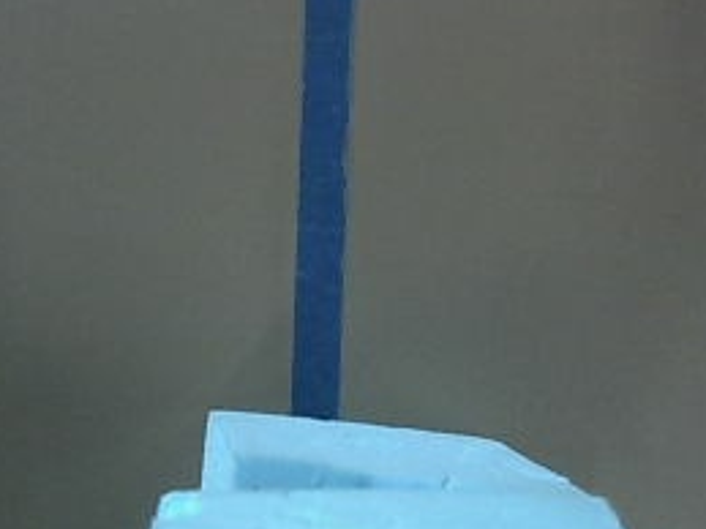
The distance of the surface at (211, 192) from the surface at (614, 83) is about 86mm.
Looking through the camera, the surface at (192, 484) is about 257mm away.
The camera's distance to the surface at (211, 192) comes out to 256mm.
